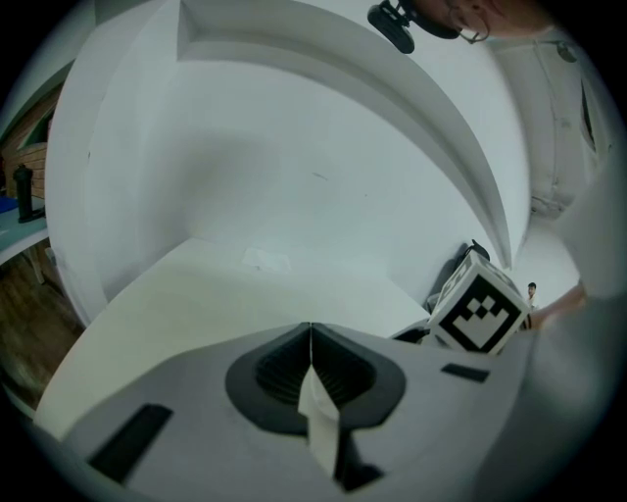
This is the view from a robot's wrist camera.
1. Measured from the camera, is the surface at (344,160) farther than the white worktop seen at (226,294)? (yes/no)
yes
2. In the actual world, the surface at (344,160) is how far from the white worktop seen at (226,294)? Use a full sentence.
The straight-line distance between the surface at (344,160) and the white worktop seen at (226,294) is 17.8 inches.
3. Along the viewing direction, how far away is the surface at (280,125)? Use a full sentence.
The camera depth at the surface at (280,125) is 12.4 inches.
